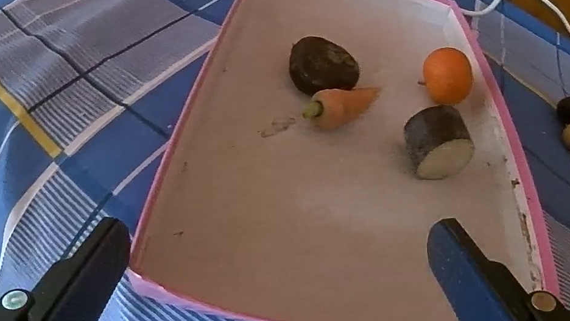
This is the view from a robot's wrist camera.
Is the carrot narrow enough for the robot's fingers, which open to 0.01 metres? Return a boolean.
False

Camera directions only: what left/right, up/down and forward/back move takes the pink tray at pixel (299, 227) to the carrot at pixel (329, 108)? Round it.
Right 0.02 metres, up 0.06 metres, forward 0.03 metres.

